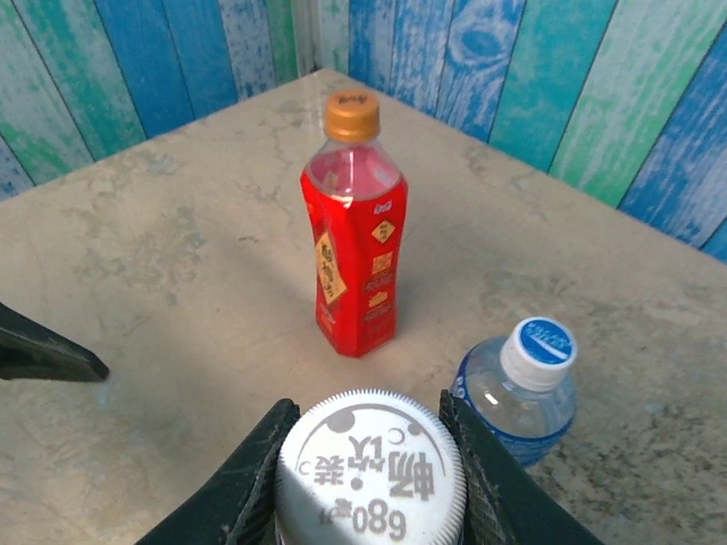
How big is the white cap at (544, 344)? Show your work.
Physical span ≈ 3.6 cm
Opposite edges: (518, 385), (559, 322)
Apparent span = √((559 - 518)² + (385 - 322)²) = 75 px
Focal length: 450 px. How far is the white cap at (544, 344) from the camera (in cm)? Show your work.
Depth = focal length · physical span / apparent span = 450 · 3.6 / 75 = 21.6 cm
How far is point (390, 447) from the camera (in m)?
0.068
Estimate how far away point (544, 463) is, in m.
0.325
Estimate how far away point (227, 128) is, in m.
0.623
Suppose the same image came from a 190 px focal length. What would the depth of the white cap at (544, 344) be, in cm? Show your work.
Depth = focal length · physical span / apparent span = 190 · 3.6 / 75 = 9.1 cm
